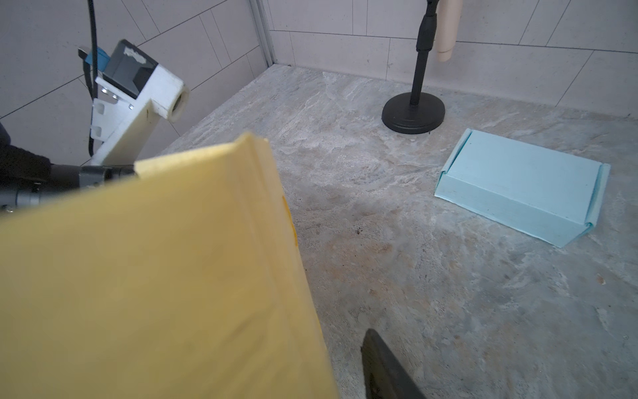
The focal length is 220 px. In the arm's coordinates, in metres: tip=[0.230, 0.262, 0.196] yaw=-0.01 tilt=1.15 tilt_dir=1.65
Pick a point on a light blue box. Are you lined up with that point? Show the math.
Light blue box: pixel (537, 189)
Going straight down, the gripper lands at: (339, 382)
Offset right in the image ~ 0.260 m
Offset up in the image ~ 0.172 m
Image right, in the arm's axes = (cos(yaw), sin(yaw)) = (cos(-0.01), sin(-0.01)) = (1.000, -0.010)
Image up, in the arm's axes = (-sin(yaw), cos(yaw)) = (0.010, 1.000)
Move = offset right * image right + offset up * image up = 0.260 * (1.000, -0.010) + 0.172 * (0.010, 1.000) = (0.262, 0.169) m
Goal = tip + move = (0.230, 0.262) + (0.262, 0.169) = (0.492, 0.431) m
Length of the move = sqrt(0.262**2 + 0.169**2) = 0.312 m
Lined up (within 0.02 m)? 0.312 >= 0.02, so no
